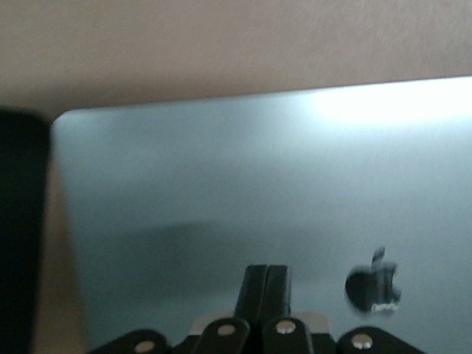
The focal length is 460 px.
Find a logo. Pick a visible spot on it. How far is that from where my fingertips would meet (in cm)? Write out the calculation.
Where the fingertips would meet: pixel (268, 292), depth ≈ 16.4 cm
Logo: pixel (369, 288), depth ≈ 25.0 cm
Forward = object depth − fingertip depth = 25.0 − 16.4 = 8.6 cm
Right of the fingertips ≈ 4.9 cm
Down from the fingertips ≈ 3.0 cm
Total distance = √(forward² + right² + down²) = √(8.6² + 4.9² + 3.0²) = 10.3 cm
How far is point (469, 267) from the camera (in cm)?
25.4
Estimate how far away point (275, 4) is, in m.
0.232
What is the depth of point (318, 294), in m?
0.248
